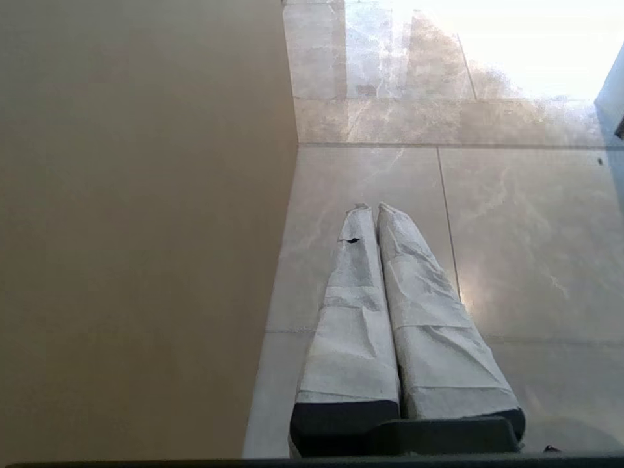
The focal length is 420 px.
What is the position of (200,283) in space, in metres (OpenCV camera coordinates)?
(-0.135, 0.061, 0.524)

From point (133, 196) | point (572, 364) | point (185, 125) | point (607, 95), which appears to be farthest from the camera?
point (607, 95)

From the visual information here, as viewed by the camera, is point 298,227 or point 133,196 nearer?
point 133,196

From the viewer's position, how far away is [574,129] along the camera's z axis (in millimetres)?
1241

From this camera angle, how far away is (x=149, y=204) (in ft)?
1.31

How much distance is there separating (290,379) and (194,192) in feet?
1.47

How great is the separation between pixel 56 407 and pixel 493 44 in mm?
1824

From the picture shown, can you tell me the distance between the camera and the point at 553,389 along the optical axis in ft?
2.43

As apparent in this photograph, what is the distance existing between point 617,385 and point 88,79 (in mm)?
918

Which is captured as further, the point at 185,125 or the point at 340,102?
the point at 340,102

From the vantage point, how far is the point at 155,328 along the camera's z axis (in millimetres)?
413

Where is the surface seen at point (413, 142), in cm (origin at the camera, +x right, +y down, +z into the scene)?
(30.1, -27.3, 125.1)

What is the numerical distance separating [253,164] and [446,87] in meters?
0.96

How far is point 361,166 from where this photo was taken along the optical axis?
1.19 meters

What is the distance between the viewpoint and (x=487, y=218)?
1031mm

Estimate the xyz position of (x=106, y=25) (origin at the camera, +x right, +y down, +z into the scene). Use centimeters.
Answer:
(-15.4, -15.7, 33.0)

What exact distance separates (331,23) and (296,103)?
2.118 ft

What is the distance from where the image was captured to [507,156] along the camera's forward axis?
118.0 centimetres

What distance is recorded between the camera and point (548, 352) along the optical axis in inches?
31.08

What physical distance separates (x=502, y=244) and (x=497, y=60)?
0.91 meters

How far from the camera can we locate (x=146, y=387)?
1.301 feet

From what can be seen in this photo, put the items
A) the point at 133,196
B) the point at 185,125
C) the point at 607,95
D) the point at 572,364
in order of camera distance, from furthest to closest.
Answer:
the point at 607,95
the point at 572,364
the point at 185,125
the point at 133,196

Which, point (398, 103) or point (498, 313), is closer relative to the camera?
point (498, 313)
